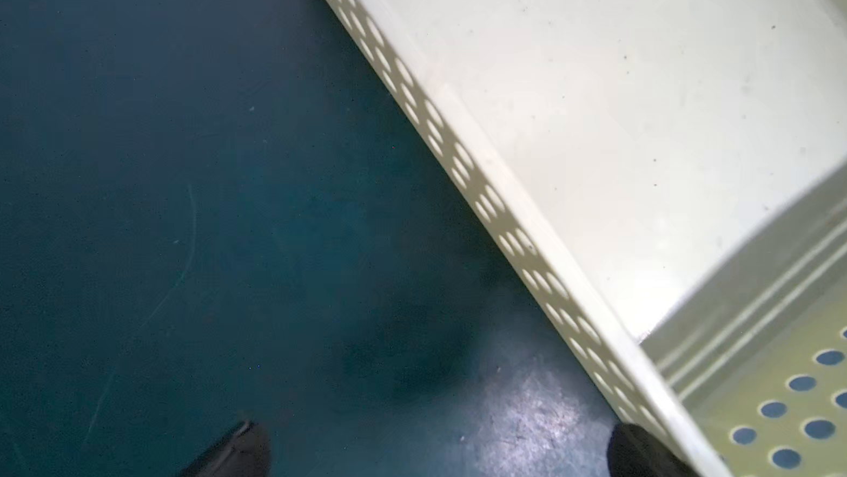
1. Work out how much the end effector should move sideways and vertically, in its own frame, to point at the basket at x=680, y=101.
right by 106 millimetres / up by 66 millimetres
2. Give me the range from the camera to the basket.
160 millimetres
